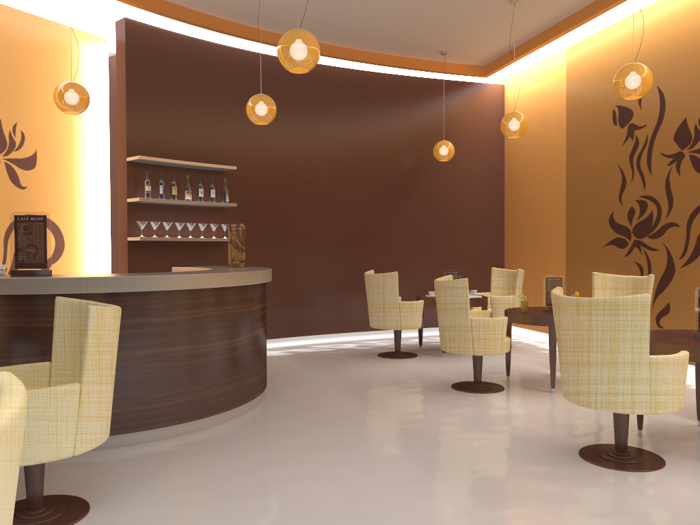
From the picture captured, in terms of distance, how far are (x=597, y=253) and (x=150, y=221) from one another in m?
5.25

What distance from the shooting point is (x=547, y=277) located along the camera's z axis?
5.75 m

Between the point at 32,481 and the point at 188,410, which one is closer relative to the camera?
the point at 32,481

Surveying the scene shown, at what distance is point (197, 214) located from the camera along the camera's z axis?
7.26 metres

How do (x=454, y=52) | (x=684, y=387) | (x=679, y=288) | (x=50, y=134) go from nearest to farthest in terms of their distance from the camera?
(x=684, y=387) → (x=679, y=288) → (x=50, y=134) → (x=454, y=52)

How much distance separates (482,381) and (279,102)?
4479mm

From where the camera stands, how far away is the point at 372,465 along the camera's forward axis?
3.54 meters

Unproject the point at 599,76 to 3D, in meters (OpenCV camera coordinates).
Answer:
(3.00, -2.24, 7.28)

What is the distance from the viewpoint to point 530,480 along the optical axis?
3301 mm

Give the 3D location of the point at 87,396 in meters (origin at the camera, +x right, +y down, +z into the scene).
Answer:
(-1.17, 0.60, 2.70)

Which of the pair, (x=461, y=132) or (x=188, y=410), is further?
(x=461, y=132)

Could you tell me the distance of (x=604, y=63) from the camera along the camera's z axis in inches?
283

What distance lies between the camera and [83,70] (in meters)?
7.00

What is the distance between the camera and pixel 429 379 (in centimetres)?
588

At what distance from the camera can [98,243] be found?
23.5 ft

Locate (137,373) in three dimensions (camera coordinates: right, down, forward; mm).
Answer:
(-1370, 717, 3913)

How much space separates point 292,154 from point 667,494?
6.11m

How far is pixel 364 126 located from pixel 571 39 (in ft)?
9.49

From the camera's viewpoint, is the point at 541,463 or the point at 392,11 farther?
the point at 392,11

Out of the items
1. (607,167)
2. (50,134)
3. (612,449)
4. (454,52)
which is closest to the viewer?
(612,449)

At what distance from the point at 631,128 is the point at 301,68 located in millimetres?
4381

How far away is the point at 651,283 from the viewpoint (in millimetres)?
5784

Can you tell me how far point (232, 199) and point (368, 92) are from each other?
259cm
